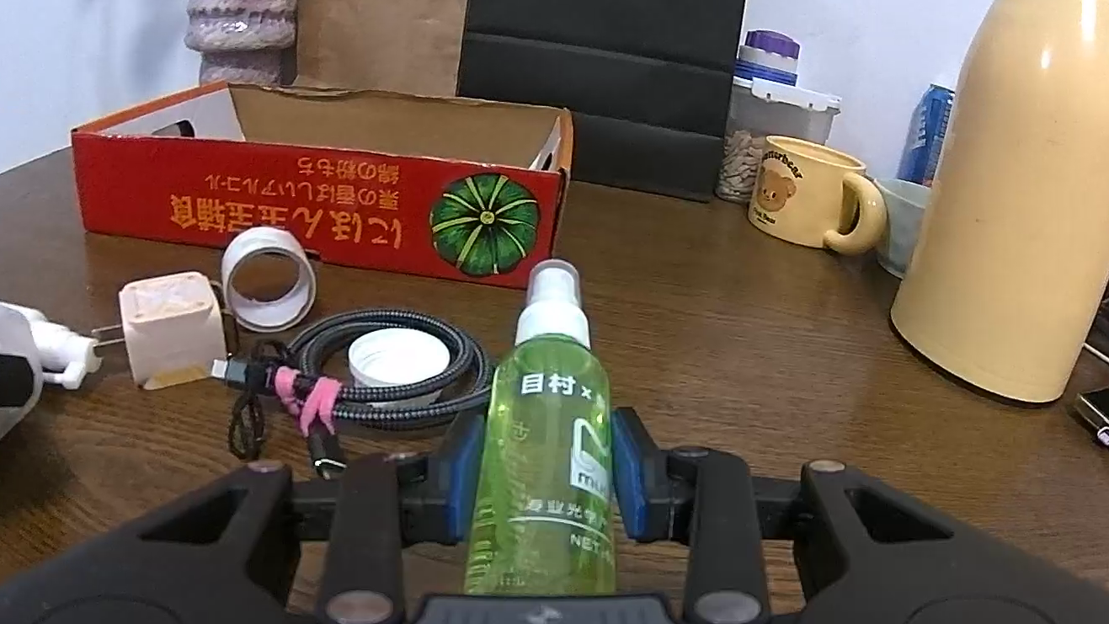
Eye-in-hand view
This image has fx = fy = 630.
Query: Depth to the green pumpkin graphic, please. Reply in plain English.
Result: The camera is 327 mm from the green pumpkin graphic.
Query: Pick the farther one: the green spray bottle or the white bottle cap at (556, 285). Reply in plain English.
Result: I think the white bottle cap.
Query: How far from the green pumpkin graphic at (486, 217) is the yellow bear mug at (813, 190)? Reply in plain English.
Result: Around 291 mm, point to point.
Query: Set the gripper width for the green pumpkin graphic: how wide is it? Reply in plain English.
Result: Around 56 mm, I'd say.
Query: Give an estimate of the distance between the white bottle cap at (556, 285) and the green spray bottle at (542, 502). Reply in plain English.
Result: It's about 69 mm.
